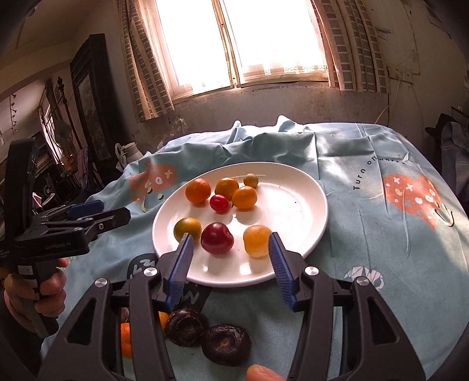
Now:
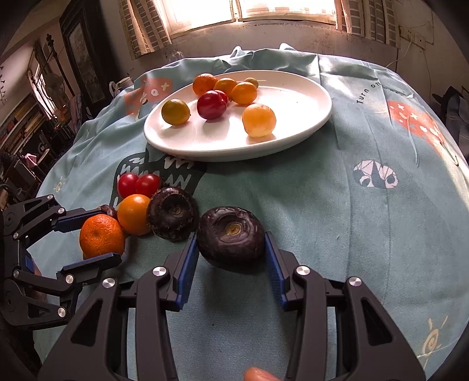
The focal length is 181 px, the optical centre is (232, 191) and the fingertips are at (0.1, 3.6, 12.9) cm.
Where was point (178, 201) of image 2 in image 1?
[190, 322]
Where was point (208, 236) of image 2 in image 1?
[208, 347]
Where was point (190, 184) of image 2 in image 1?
[199, 300]
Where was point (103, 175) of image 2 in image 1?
[115, 268]
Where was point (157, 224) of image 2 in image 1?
[175, 339]
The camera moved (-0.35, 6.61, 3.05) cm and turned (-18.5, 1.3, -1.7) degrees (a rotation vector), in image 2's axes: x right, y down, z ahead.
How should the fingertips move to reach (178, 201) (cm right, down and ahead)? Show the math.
Same point in image 1: (190, 322)
Lens distortion: too large to triangulate
Depth ≈ 13.8 cm
Right of the camera ≈ -4.3 cm
Down from the camera ≈ 0.8 cm
From the fingertips = (right, down, depth) - fingertips = (-4.3, 0.8, 13.8) - (0.1, 3.6, 12.9) = (-4.4, -2.8, 0.9) cm
Between the fingers? no
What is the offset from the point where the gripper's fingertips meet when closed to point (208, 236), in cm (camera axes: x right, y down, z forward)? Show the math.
Same point in image 1: (208, 347)
Lens distortion: too large to triangulate
Depth ≈ 11.0 cm
Right of the camera = (x - centre x) * depth / focal length = (208 - 232) * 11.0 / 181 = -1.5 cm
Down from the camera = (y - centre y) * depth / focal length = (236 - 191) * 11.0 / 181 = 2.7 cm
From the fingertips = (right, down, depth) - fingertips = (-1.5, 2.7, 11.0) - (0.1, 3.6, 12.9) = (-1.6, -0.9, -1.9) cm
Between the fingers? maybe
